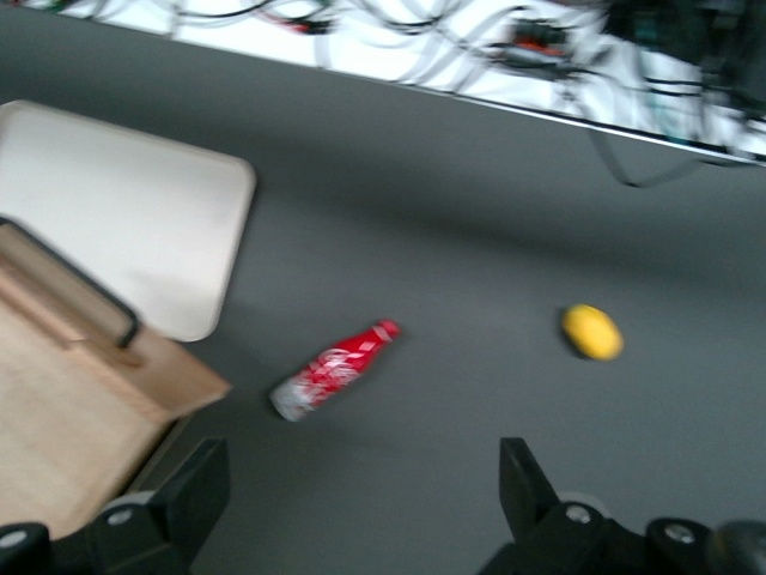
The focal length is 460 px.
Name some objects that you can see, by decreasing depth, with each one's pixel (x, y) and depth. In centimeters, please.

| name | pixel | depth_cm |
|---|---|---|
| white tray | [158, 222] | 65.6 |
| yellow lemon | [590, 330] | 62.9 |
| red soda bottle | [335, 368] | 61.2 |
| wooden box | [89, 391] | 34.0 |

